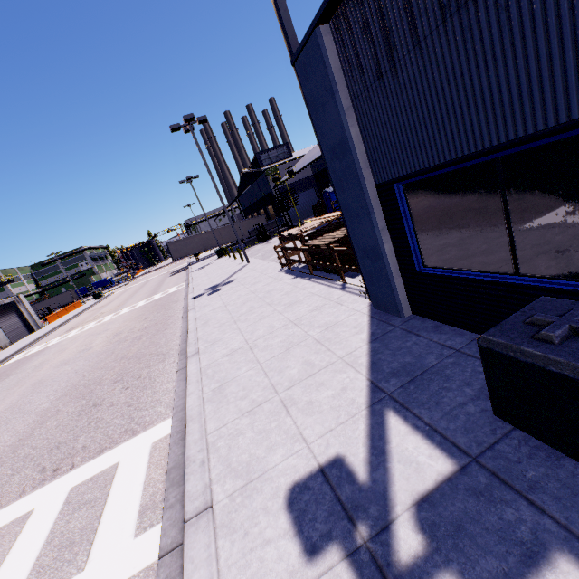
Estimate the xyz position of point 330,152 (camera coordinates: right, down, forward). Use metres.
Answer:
(0.76, -2.52, 5.33)

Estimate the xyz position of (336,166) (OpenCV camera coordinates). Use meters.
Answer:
(0.86, -2.27, 5.37)

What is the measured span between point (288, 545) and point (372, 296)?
4609 millimetres

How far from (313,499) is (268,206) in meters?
43.3

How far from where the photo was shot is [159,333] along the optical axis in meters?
12.8

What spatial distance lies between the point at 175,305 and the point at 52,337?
1663 centimetres

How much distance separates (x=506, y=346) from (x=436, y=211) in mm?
2332

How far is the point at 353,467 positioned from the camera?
309 cm

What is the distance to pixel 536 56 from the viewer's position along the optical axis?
2420mm

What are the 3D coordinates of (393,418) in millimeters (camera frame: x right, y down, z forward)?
(1246, 1551, 3482)

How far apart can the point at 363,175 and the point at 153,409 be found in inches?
256

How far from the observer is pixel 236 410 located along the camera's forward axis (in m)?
4.83

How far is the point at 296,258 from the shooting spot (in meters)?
16.6

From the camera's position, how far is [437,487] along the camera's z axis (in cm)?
260

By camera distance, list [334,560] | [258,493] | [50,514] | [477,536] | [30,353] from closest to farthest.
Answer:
[477,536], [334,560], [258,493], [50,514], [30,353]

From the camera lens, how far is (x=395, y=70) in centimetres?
365

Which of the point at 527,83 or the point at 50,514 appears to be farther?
the point at 50,514

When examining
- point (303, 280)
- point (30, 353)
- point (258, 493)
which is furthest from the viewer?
point (30, 353)

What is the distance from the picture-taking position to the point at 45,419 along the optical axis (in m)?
8.39

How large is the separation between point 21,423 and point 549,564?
1224 cm

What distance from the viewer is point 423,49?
10.6ft

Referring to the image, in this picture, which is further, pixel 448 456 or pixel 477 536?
pixel 448 456

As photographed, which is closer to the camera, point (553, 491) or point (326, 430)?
point (553, 491)
